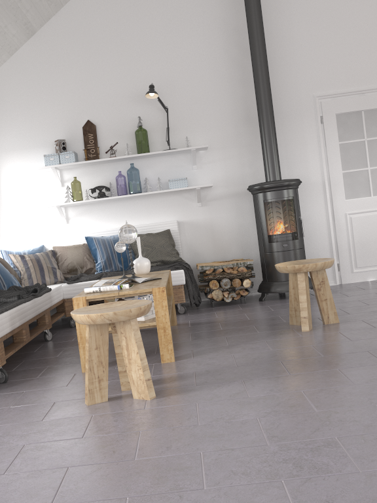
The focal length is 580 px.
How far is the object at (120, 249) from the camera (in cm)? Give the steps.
Edge pixels: (118, 239), (125, 278)
True span ≈ 32.5 cm
Span in the image = √((125 - 118)² + (278 - 239)²) = 40 px
Distance = focal length · true span / span in the image = 580 · 32.5 / 40 = 471.2 cm
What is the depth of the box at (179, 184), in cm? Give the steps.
Edge pixels: (168, 184), (187, 182)
True span ≈ 20.7 cm
Span in the image = √((187 - 168)² + (184 - 182)²) = 19 px
Distance = focal length · true span / span in the image = 580 · 20.7 / 19 = 631.9 cm
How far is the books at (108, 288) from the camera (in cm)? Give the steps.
Edge pixels: (83, 290), (132, 285)
True span ≈ 33.1 cm
Span in the image = √((132 - 83)² + (290 - 285)²) = 49 px
Distance = focal length · true span / span in the image = 580 · 33.1 / 49 = 391.8 cm
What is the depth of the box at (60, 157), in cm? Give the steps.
Edge pixels: (44, 160), (77, 156)
True span ≈ 36.6 cm
Span in the image = √((77 - 44)² + (160 - 156)²) = 33 px
Distance = focal length · true span / span in the image = 580 · 36.6 / 33 = 643.3 cm
